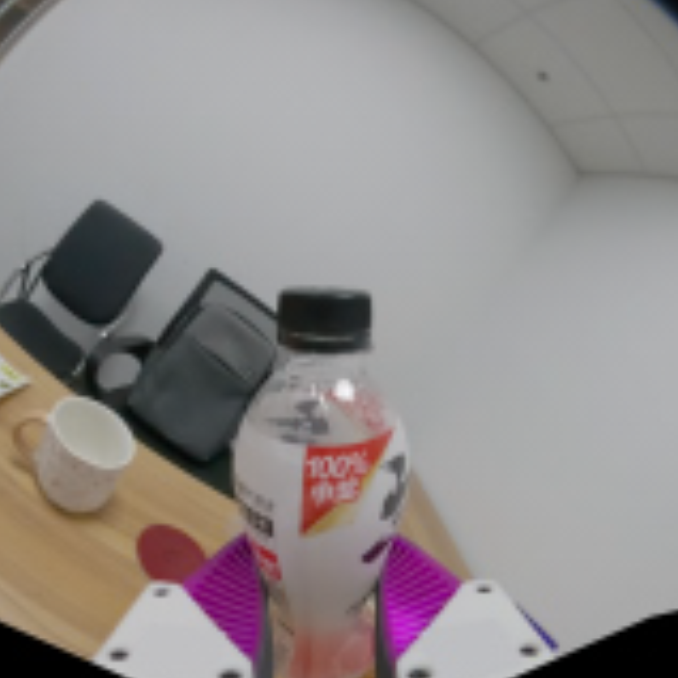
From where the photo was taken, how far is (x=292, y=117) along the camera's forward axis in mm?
1360

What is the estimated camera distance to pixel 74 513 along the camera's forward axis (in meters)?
0.27

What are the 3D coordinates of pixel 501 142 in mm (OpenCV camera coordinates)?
(816, -1014, 1553)

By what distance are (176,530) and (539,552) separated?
91.0cm

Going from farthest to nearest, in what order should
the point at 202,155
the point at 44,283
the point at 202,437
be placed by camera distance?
the point at 202,155, the point at 44,283, the point at 202,437

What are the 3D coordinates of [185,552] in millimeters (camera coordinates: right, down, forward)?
(-168, 229, 334)

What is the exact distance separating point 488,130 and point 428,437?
4.932 feet

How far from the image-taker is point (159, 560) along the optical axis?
0.975 feet

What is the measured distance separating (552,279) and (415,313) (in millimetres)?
655

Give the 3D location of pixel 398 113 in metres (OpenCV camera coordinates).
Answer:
(0.276, -1.028, 1.436)

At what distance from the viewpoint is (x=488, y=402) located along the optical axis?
4.335 feet

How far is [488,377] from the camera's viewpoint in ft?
4.62

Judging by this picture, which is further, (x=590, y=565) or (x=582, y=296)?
(x=582, y=296)

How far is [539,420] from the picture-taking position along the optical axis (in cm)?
107.8

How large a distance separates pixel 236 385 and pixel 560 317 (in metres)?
1.21

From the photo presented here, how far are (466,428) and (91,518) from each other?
1288mm

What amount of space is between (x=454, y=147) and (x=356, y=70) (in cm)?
57.3

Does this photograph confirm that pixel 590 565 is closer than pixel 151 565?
No

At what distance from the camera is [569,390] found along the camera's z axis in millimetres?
1048

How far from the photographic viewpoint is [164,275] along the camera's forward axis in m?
1.41

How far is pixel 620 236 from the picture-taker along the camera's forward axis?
1199mm

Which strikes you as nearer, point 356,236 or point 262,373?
point 262,373

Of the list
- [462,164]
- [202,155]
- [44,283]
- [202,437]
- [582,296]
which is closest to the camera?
[202,437]
